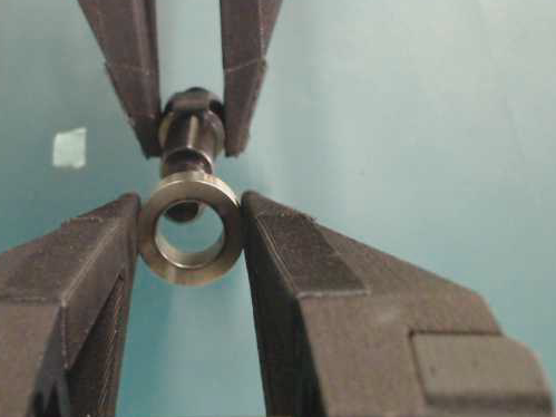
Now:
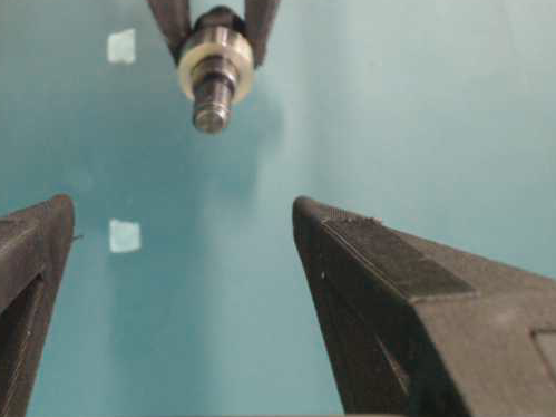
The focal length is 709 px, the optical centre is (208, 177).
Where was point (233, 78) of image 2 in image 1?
moved
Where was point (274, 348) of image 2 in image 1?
out of view
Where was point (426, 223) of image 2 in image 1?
hidden
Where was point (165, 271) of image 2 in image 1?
out of view
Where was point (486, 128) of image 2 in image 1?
[515, 237]
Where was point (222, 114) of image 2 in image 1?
moved
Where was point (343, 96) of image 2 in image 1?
[341, 195]
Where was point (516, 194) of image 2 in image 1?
out of view
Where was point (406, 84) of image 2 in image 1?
[416, 181]
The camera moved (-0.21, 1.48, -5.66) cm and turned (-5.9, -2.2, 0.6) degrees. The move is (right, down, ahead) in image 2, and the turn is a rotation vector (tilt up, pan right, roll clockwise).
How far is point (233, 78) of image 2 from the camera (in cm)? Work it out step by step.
Same point in image 1: it moved, so can't triangulate
Depth by eye ≈ 18.1 cm
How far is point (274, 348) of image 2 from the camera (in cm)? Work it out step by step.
Same point in image 1: out of view, so can't triangulate
Depth by eye ≈ 25.3 cm
